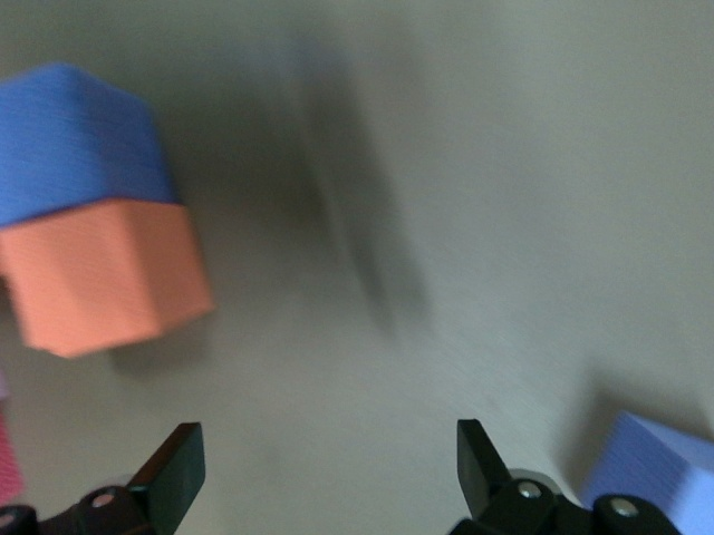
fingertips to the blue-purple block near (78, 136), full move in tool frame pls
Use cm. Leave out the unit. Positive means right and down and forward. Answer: -10.5, -11.3, 2.8
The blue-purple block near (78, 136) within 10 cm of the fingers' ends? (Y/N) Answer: N
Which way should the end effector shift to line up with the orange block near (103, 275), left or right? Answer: left
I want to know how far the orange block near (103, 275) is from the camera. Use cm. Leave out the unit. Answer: 18.1
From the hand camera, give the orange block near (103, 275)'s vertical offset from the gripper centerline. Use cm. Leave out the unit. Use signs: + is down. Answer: -5.5
